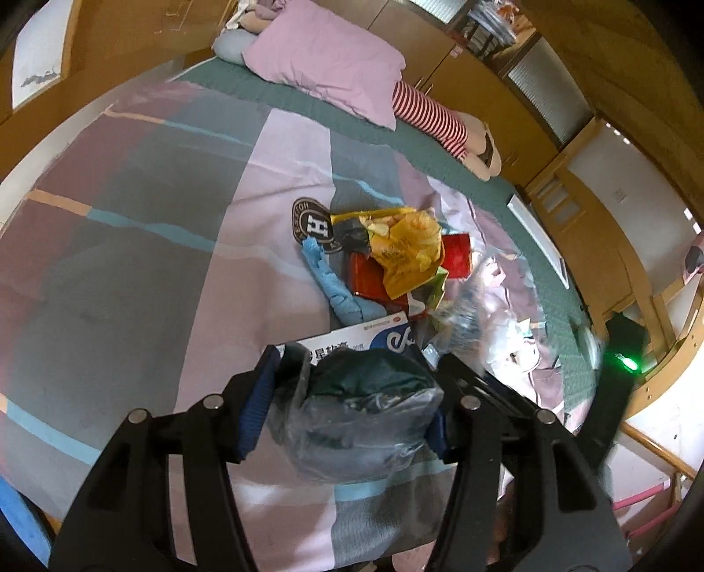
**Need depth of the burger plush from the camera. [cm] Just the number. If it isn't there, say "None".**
None

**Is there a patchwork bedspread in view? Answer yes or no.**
yes

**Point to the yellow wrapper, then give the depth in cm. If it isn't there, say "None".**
(407, 250), 28.6 cm

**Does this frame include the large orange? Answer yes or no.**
no

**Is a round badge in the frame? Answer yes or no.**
yes

